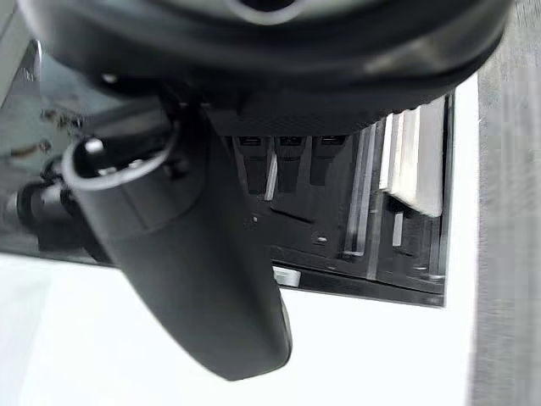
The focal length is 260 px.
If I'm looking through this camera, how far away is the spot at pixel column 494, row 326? 46.8 cm
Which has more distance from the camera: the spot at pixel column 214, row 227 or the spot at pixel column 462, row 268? The spot at pixel column 462, row 268
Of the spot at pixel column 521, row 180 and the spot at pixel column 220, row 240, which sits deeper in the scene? The spot at pixel column 521, row 180
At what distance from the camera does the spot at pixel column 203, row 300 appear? 6.7 cm
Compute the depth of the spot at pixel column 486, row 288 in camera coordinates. 49.6 cm
